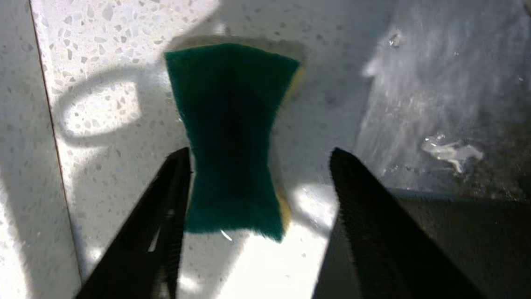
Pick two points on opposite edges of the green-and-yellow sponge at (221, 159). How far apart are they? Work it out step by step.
Real size: about 9.2 cm
Edges: (215, 232), (233, 43)
Size in pixels = sqrt((233 - 215)^2 + (232 - 43)^2) = 190 px
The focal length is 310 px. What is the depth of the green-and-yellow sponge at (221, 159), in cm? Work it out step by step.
Depth = focal length * real size / size in pixels = 310 * 9.2 / 190 = 15.0 cm
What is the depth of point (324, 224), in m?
0.17
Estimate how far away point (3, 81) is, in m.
0.12
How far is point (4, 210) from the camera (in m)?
0.13
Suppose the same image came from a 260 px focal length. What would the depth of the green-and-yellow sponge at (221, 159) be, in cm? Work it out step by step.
Depth = focal length * real size / size in pixels = 260 * 9.2 / 190 = 12.6 cm
